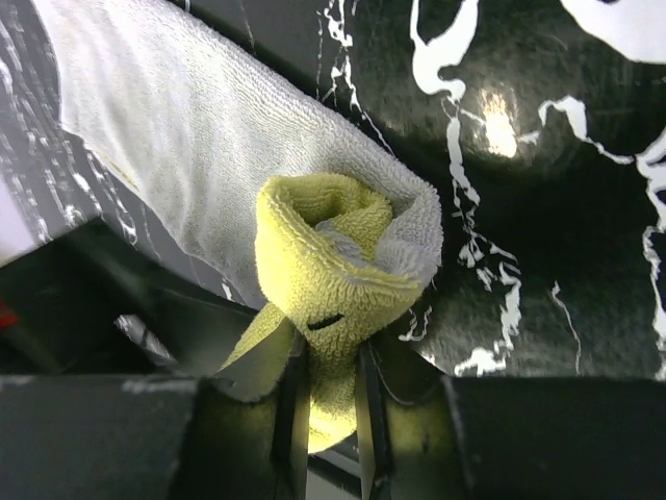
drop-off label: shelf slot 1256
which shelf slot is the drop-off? slot 1256
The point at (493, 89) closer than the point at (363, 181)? yes
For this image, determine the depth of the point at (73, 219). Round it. approx. 0.41m
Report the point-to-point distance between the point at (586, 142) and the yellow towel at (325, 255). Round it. approx. 0.07m
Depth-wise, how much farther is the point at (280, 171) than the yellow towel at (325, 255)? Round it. approx. 0.06m
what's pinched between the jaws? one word towel
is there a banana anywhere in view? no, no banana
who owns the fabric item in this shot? can't tell from a photo
